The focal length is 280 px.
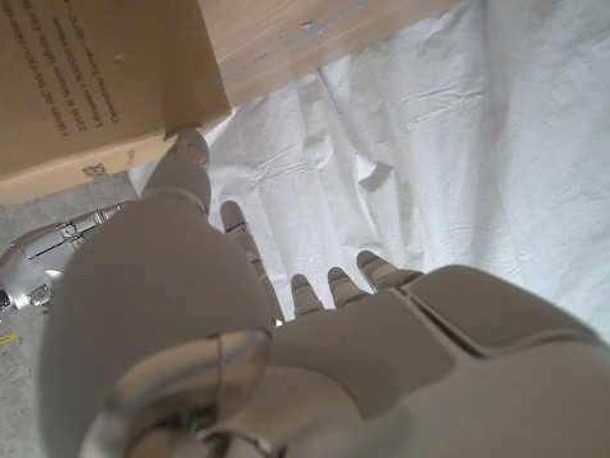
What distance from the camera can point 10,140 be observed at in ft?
0.378

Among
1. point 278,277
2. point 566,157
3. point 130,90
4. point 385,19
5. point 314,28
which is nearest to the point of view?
point 130,90

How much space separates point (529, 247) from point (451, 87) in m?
0.342

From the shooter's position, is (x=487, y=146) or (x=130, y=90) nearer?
(x=130, y=90)

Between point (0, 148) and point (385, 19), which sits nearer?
point (0, 148)

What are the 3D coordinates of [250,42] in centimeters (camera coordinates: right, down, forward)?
(-7.0, -21.3, 35.7)

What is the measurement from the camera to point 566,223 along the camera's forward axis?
0.619 m

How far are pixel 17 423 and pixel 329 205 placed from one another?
967mm

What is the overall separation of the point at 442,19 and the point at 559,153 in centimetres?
31.8

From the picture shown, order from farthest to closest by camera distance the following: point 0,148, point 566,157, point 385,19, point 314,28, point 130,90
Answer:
point 566,157, point 385,19, point 314,28, point 130,90, point 0,148

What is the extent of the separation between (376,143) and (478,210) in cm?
25.4

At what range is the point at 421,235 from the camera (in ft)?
2.243

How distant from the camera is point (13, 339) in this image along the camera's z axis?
64.3 cm

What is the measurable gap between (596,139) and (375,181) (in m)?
0.369

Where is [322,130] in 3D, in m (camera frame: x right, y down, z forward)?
(0.037, -0.221, 0.718)

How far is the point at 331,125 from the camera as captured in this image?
0.708 m

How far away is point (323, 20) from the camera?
14.66 inches

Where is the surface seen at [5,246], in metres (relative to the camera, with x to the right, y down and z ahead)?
(-0.863, 0.044, 0.703)

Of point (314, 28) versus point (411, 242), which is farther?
point (411, 242)

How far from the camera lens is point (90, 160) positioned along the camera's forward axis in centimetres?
14.3

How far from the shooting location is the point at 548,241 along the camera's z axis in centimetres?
63.5

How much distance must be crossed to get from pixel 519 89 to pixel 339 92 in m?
0.335

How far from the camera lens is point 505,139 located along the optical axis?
613 millimetres
